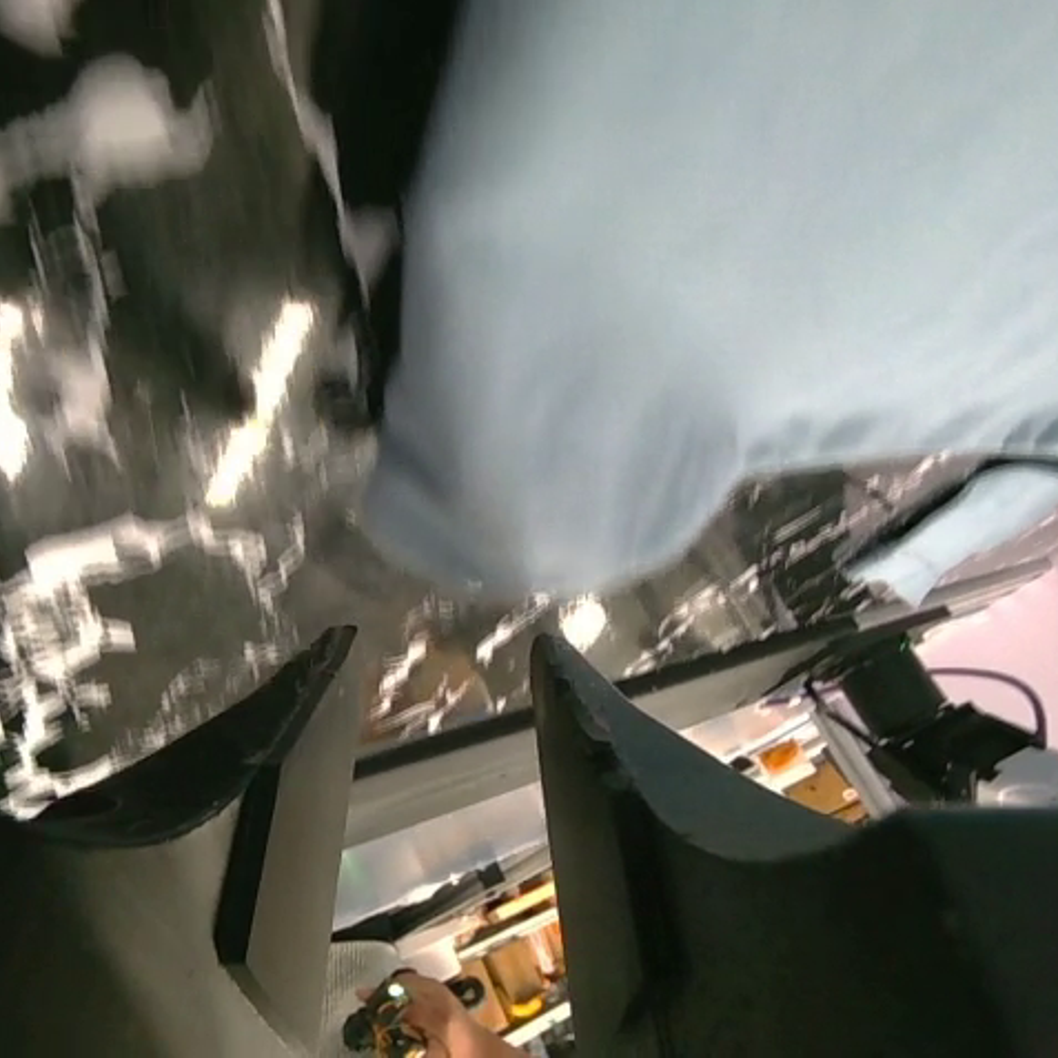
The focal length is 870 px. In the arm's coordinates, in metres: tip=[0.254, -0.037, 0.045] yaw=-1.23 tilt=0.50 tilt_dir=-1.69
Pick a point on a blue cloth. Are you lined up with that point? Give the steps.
Blue cloth: at (746, 236)
Where the gripper would land: (368, 492)
Offset right in the picture ≈ 0.068 m
Offset up in the picture ≈ 0.040 m
Picture right, in the arm's axes = (cos(yaw), sin(yaw)) = (cos(-1.23), sin(-1.23)) = (0.334, -0.942)
Picture up, in the arm's axes = (-sin(yaw), cos(yaw)) = (0.942, 0.334)
Move = offset right × picture right + offset up × picture up = 0.068 × (0.334, -0.942) + 0.040 × (0.942, 0.334) = (0.060, -0.051) m
New position = tip + move = (0.254, -0.037) + (0.060, -0.051) = (0.314, -0.088) m
Length of the move = √(0.060² + (-0.051)²) = 0.079 m
Lined up (within 0.02 m)? 0.079 ≥ 0.02, so no
